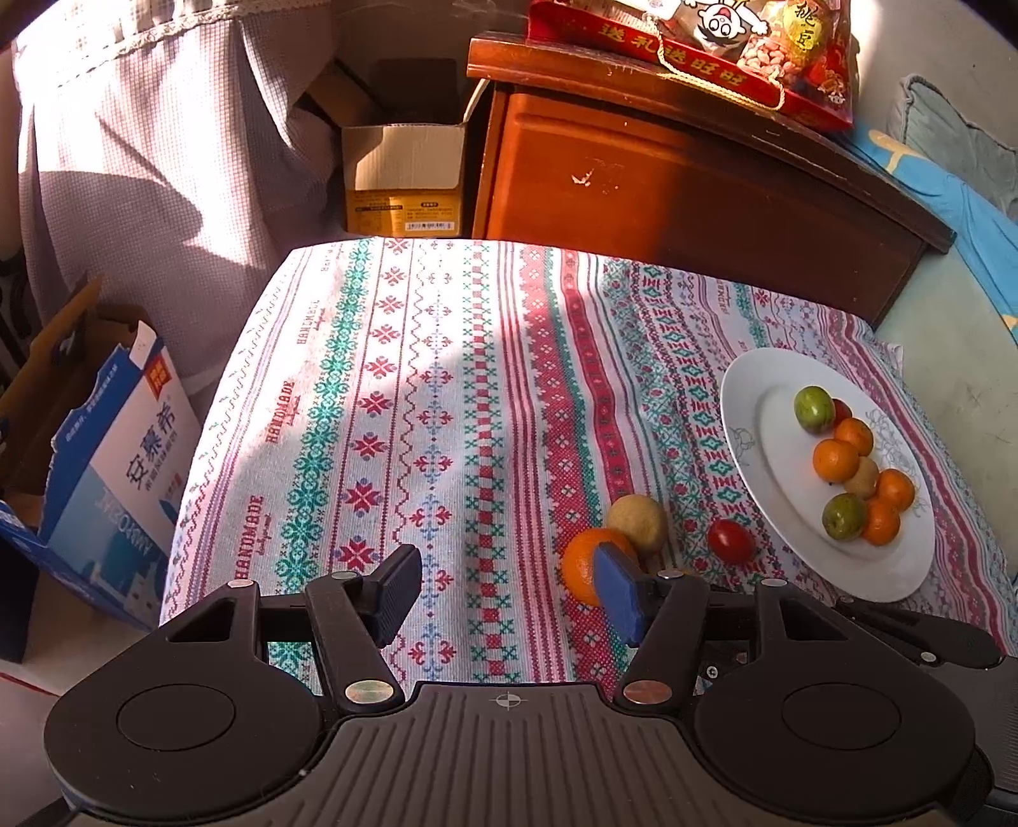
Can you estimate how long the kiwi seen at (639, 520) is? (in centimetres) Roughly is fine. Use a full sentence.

From one end to the other, the kiwi seen at (639, 520) is roughly 3cm.

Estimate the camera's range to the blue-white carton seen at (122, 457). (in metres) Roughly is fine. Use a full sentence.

The distance between the lens and the blue-white carton seen at (122, 457) is 0.32m.

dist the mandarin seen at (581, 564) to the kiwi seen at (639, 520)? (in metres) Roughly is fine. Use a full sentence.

distance from the mandarin seen at (581, 564) to the kiwi seen at (639, 520) is roughly 0.03m

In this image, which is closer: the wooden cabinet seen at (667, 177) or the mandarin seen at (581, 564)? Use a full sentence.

Of the mandarin seen at (581, 564) and the wooden cabinet seen at (667, 177), the one nearer the lens is the mandarin.

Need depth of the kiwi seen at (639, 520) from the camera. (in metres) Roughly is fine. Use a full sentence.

The z-distance from the camera to the kiwi seen at (639, 520) is 0.20m.

